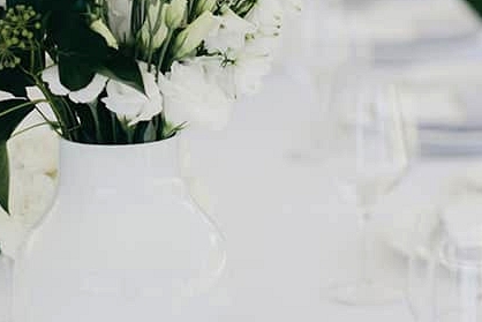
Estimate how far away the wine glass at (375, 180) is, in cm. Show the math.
Endpoints: (387, 81), (361, 305)
Real size ≈ 22.8 cm
Size in the image = √((387 - 361)² + (305 - 81)²) = 226 px
Focal length ≈ 1730 px
Distance from the camera = focal length · real size / size in the image = 1730 · 22.8 / 226 = 174.5 cm
